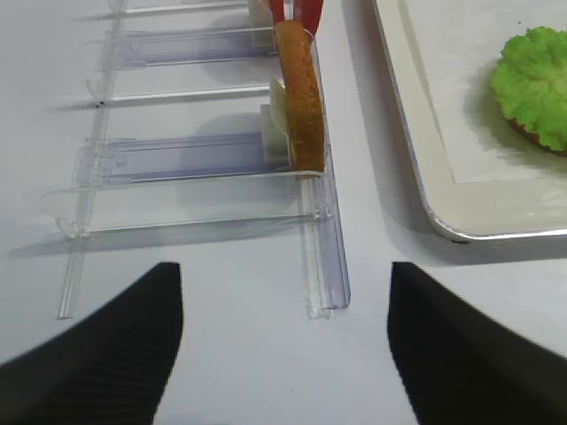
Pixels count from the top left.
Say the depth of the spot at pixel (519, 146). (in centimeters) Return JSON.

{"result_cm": 32}

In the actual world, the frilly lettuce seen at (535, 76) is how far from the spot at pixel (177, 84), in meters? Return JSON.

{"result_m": 0.27}

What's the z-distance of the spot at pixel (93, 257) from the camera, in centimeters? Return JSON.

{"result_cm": 30}

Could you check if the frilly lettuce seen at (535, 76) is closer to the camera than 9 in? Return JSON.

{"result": false}

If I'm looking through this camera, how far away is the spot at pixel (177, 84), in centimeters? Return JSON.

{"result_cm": 37}

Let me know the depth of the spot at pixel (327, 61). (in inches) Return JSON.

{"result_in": 15}

